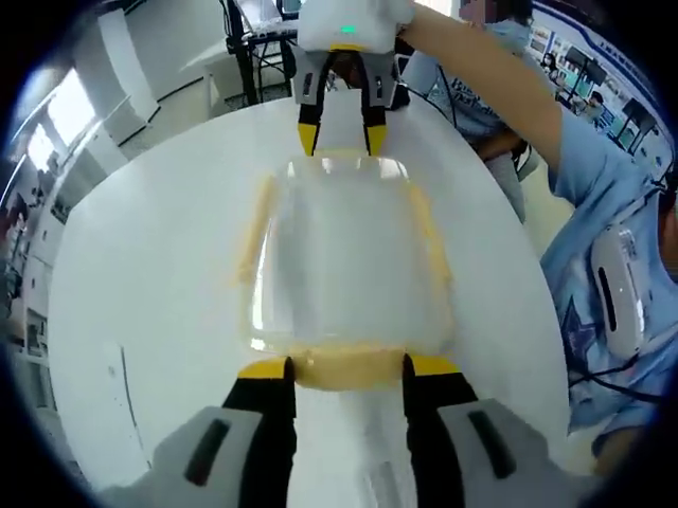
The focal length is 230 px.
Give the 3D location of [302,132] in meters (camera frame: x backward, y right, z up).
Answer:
(-0.210, -0.045, 0.127)

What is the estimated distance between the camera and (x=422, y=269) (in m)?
0.21

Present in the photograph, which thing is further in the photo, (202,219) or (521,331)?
(202,219)

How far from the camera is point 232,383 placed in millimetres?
164

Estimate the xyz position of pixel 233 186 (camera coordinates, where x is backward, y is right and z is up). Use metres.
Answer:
(-0.261, -0.147, 0.087)

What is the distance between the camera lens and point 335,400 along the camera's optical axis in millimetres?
161

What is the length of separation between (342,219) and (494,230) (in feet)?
0.61

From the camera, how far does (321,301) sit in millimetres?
199

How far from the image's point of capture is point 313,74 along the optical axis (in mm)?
163

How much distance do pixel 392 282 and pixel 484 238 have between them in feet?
0.42

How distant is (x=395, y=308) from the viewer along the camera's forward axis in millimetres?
194

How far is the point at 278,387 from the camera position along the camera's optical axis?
7.5cm

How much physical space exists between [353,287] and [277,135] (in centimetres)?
26.3

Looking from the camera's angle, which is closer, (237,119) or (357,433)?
(357,433)

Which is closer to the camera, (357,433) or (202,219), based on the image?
(357,433)

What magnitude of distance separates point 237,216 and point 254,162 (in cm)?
9.4

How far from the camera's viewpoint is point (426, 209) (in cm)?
24.0
